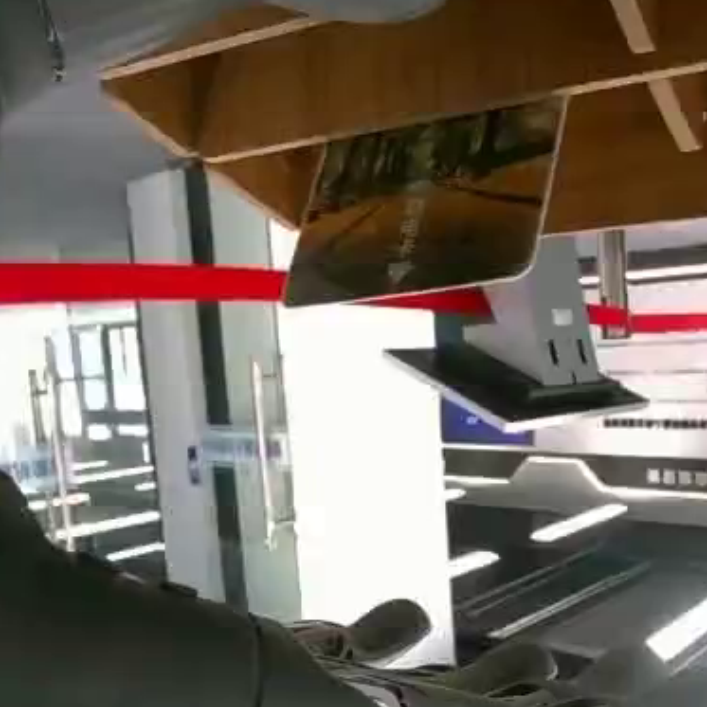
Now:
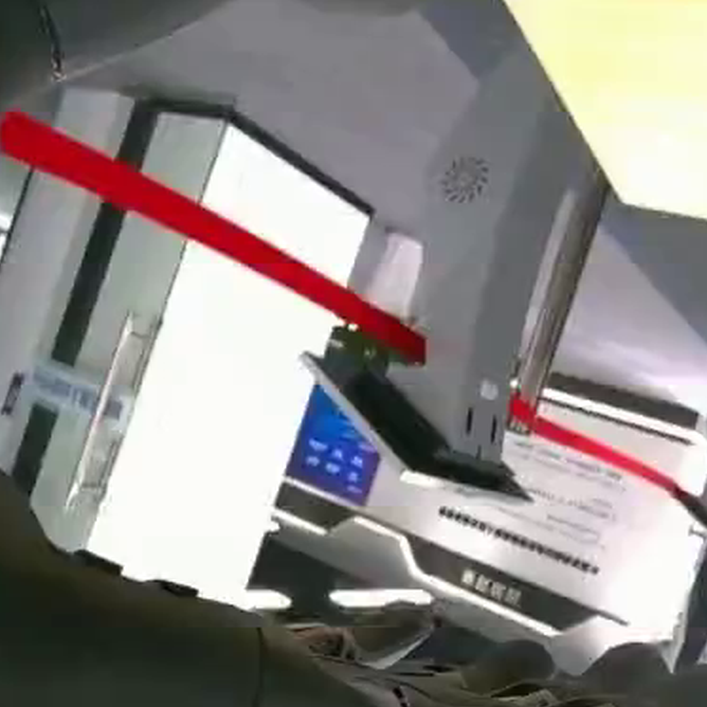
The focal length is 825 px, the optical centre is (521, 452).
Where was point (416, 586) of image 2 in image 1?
[606, 502]
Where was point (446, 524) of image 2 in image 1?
[614, 433]
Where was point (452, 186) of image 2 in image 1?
hidden
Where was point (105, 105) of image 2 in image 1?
[161, 184]
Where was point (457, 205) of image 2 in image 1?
hidden
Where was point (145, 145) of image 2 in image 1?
[206, 205]
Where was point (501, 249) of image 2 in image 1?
hidden
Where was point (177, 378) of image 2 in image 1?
[314, 399]
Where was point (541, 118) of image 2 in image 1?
hidden
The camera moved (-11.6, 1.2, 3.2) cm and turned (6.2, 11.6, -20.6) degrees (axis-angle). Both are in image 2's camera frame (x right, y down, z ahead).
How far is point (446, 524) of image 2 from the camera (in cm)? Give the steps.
In image 1: (614, 433)
Lens distortion: small
With the camera's turn undone = (614, 433) rotated by (-6.2, -11.6, 20.6) degrees = (435, 525)
Parallax in x = 435 − 446 = -11 px
Pixels from centre = 435 − 521 = -86 px
Depth = (focal length × move right − pixels from centre × move ahead) ÷ parallax = (825 × (-11.6) − (-86) × 3.2) ÷ (-11) = (-9570 − (-275.2)) ÷ (-11) = -9294.8 ÷ (-11) = 845.0 cm
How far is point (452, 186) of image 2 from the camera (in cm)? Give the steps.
In image 1: hidden, so can't triangulate
Depth by eye ≈ 148.2 cm
